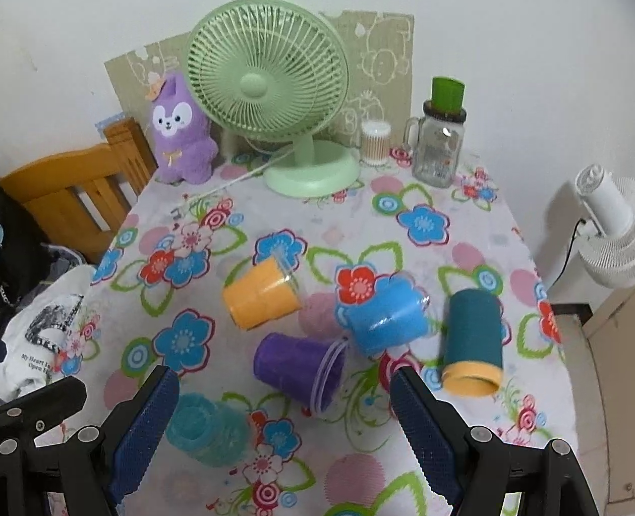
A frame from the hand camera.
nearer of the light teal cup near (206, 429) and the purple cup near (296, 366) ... The light teal cup
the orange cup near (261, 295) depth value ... 0.33 m
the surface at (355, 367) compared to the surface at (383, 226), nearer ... The surface at (355, 367)
